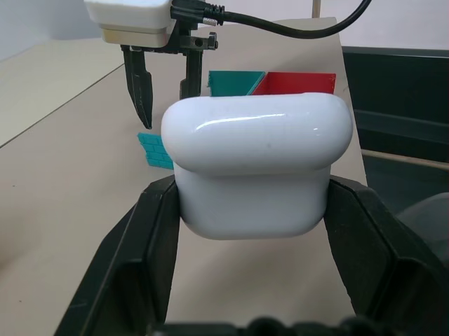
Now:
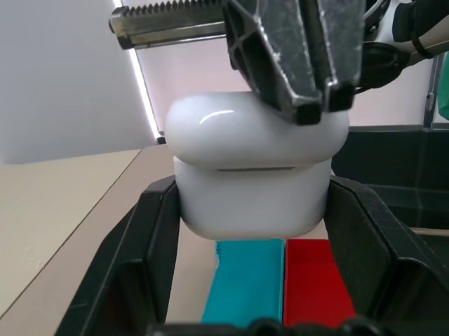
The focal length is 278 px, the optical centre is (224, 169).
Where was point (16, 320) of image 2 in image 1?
[54, 115]
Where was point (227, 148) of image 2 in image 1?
moved
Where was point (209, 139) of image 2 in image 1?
moved
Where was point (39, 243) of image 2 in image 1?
[74, 80]
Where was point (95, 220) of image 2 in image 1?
[121, 69]
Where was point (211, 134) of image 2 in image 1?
moved
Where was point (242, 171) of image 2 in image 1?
moved
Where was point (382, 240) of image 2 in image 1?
on the gripper
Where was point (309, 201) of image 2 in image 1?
moved
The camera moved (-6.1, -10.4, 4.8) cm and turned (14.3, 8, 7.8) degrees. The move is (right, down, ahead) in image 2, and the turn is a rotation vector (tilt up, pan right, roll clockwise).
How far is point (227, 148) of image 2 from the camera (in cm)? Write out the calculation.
Match in image 1: it moved, so can't triangulate
Estimated depth ≈ 7.0 cm
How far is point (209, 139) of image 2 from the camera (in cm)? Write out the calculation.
Match in image 1: it moved, so can't triangulate
Estimated depth ≈ 7.0 cm
